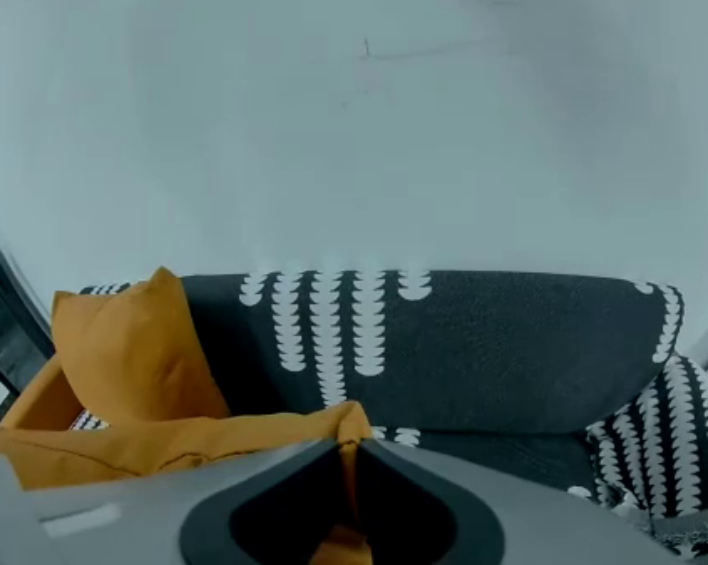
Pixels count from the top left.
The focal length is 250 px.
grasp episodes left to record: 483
Is it the backrest at (489, 346) or point (419, 420) that's farther from the camera?
Answer:
point (419, 420)
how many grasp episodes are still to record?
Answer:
483 episodes
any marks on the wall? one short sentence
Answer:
Yes, there are a few faint scuffs and a small dark mark near the top.
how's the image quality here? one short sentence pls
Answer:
The image is a bit soft and has a cool, bluish-green tint.
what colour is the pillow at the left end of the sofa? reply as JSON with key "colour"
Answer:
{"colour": "orange"}
